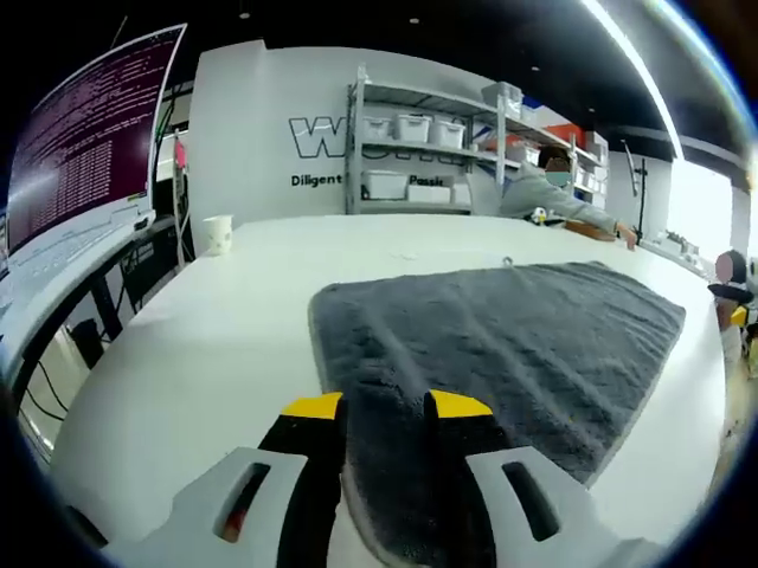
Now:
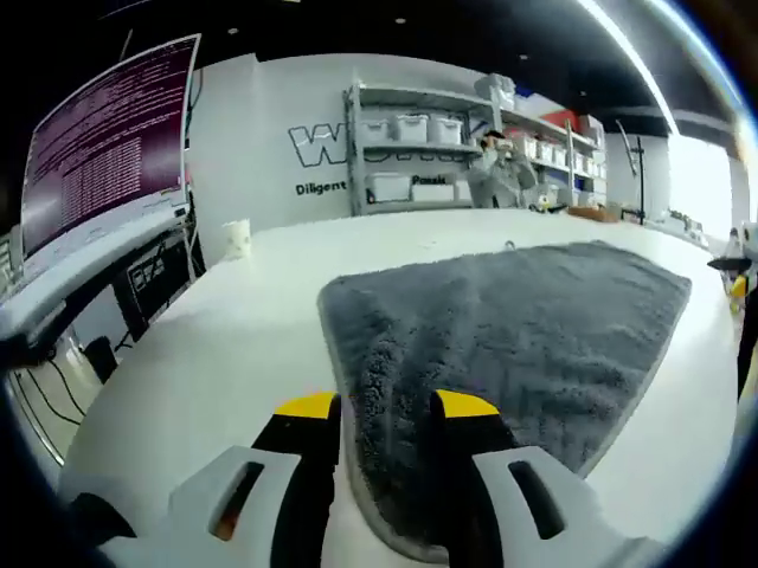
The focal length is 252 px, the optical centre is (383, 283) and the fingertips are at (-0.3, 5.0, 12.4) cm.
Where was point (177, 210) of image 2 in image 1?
[140, 220]
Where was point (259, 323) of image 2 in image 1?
[242, 330]
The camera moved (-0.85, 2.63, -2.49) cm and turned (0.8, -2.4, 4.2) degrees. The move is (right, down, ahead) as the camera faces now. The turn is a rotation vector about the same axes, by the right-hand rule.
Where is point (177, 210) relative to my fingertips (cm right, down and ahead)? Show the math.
Same point in image 1: (140, 220)
Lens distortion: too large to triangulate
Estimated depth: about 15.7 cm
Right of the camera: about -18.0 cm
Down from the camera: about -6.4 cm
Offset = (right, down, depth) - fingertips = (-18.0, -6.4, 15.7) - (-0.3, 5.0, 12.4) = (-17.7, -11.4, 3.3) cm
If I closed now, would that point be between the fingertips? no
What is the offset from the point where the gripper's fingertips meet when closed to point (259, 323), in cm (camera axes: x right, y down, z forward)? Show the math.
Same point in image 1: (242, 330)
Lens distortion: too large to triangulate
Estimated depth: about 23.9 cm
Right of the camera: about -13.0 cm
Down from the camera: about 4.2 cm
Offset = (right, down, depth) - fingertips = (-13.0, 4.2, 23.9) - (-0.3, 5.0, 12.4) = (-12.7, -0.8, 11.5) cm
If I closed now, would that point be between the fingertips? no
